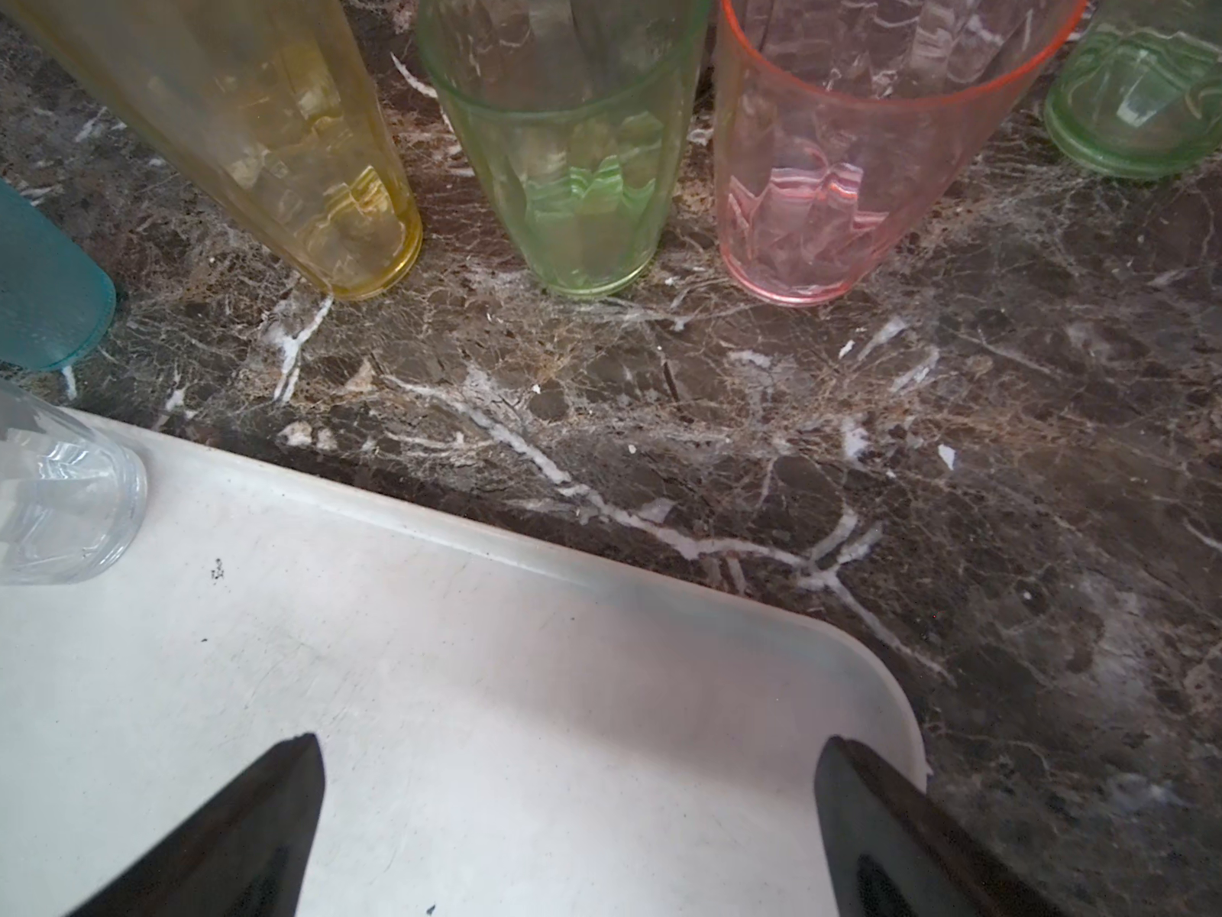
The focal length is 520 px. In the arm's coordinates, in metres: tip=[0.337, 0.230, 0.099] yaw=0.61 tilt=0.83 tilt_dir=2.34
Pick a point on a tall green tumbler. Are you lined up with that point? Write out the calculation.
Tall green tumbler: pixel (1175, 71)
Spot straight below the gripper: (601, 726)
Gap right in the picture ≈ 0.197 m
Gap up in the picture ≈ 0.189 m
Picture right, in the arm's axes = (cos(yaw), sin(yaw)) = (cos(0.61), sin(0.61)) = (0.820, 0.573)
Picture up, in the arm's axes = (-sin(yaw), cos(yaw)) = (-0.573, 0.820)
Move = gap right × picture right + gap up × picture up = 0.197 × (0.820, 0.573) + 0.189 × (-0.573, 0.820) = (0.053, 0.268) m
New position = tip + move = (0.337, 0.230) + (0.053, 0.268) = (0.390, 0.498) m
Length of the move = √(0.053² + 0.268²) = 0.273 m
Lined up (within 0.02 m)? 0.273 ≥ 0.02, so no
